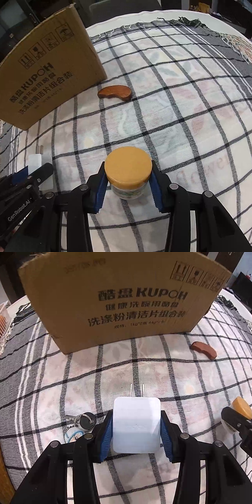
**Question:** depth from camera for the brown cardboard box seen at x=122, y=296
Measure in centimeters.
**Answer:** 10.1

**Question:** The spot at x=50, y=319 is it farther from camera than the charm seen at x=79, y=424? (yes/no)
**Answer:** No.

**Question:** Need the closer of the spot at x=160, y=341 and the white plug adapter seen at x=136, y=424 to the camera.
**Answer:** white plug adapter seen at x=136, y=424

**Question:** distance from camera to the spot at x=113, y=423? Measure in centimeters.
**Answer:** 10.1

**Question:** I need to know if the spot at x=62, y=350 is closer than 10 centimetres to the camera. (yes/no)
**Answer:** No.

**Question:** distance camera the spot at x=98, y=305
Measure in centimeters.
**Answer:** 10.4

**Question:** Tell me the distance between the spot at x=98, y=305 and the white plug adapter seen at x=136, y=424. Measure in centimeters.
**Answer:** 12.2

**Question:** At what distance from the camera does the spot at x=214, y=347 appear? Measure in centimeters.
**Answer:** 18.9

